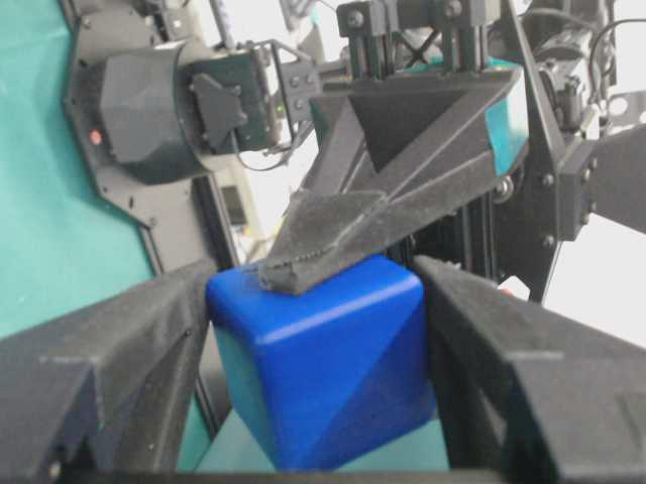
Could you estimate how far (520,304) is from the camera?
119 mm

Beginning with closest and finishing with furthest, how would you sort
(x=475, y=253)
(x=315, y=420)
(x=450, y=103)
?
(x=315, y=420) → (x=450, y=103) → (x=475, y=253)

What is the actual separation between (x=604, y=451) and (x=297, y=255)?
7.5 centimetres

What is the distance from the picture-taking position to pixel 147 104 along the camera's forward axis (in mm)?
544

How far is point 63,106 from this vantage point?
52.2 centimetres

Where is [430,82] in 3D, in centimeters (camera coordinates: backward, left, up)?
(-18.3, -3.1, 4.7)

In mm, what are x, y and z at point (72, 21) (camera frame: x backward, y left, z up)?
(-537, 202, 189)

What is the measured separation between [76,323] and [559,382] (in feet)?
0.239

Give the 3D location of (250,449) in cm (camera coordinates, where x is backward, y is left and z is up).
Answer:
(-70.2, 7.2, -21.0)

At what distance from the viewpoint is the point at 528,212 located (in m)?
0.214

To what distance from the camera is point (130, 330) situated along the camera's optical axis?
10.3cm

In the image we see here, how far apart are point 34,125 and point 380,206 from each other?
43.4 centimetres

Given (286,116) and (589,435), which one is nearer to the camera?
(589,435)

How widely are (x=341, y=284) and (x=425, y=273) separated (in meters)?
0.019

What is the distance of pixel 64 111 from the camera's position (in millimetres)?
524

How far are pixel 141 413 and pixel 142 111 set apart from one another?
18.20 inches

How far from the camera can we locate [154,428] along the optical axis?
12.1 cm

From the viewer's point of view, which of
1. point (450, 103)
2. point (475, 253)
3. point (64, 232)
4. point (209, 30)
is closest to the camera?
point (450, 103)

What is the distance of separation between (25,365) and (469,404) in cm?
7.7

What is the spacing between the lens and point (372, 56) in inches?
7.71

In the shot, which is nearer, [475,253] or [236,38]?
[475,253]

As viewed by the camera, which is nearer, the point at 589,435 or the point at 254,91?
the point at 589,435

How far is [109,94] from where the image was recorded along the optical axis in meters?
0.550
